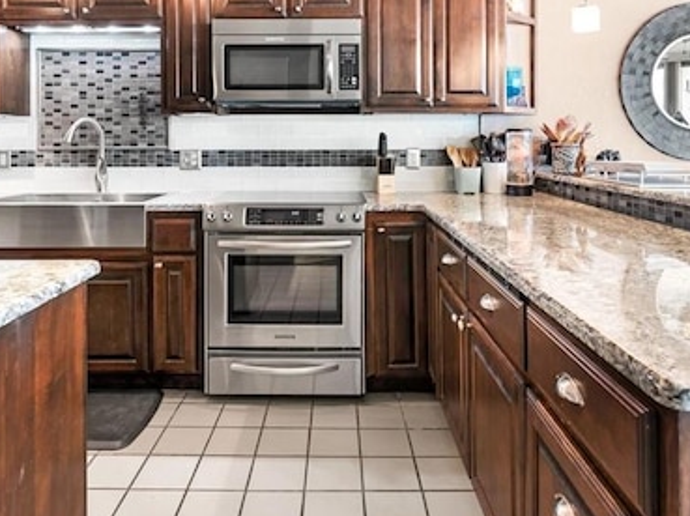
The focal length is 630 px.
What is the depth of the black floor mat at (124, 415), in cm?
271.0
